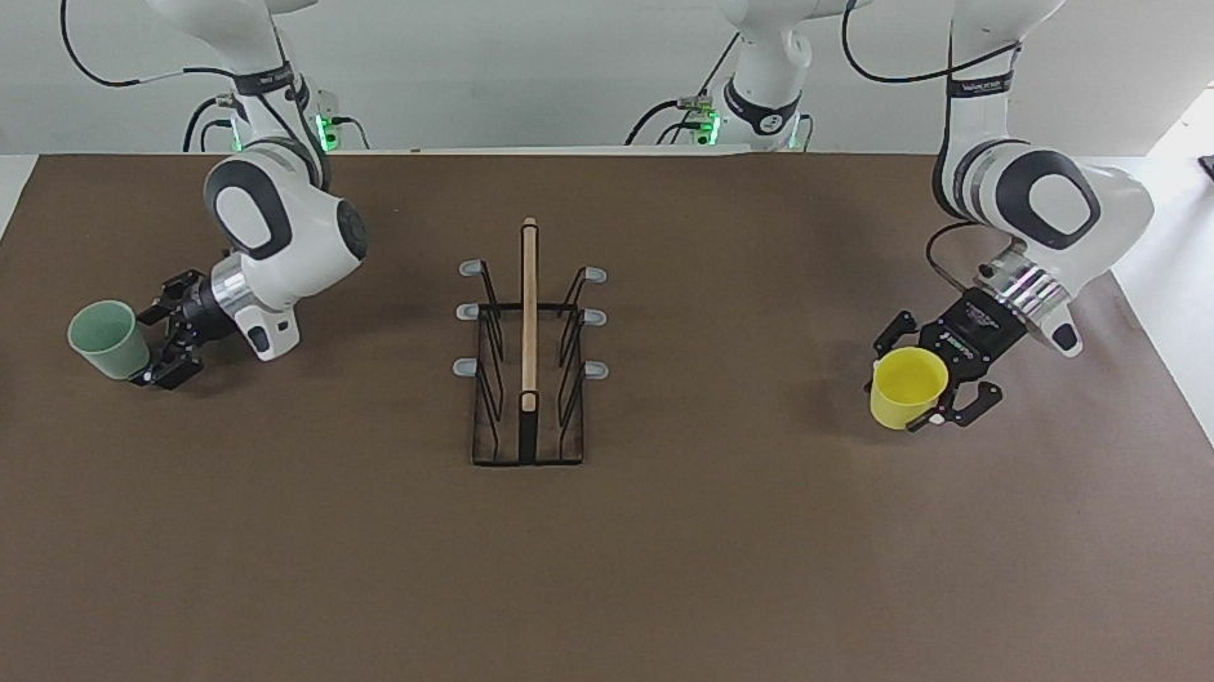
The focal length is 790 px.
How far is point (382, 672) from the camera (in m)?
0.81
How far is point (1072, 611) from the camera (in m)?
0.86
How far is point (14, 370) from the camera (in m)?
1.00
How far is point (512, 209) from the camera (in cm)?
117.9
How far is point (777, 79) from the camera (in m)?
1.24
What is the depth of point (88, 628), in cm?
82.6
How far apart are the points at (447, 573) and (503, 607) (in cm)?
7.2
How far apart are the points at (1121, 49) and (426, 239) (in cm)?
183.2
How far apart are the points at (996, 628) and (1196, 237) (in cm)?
74.9
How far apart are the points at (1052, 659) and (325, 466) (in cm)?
81.3
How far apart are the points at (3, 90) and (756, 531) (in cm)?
191.9
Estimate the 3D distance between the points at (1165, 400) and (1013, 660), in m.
0.44
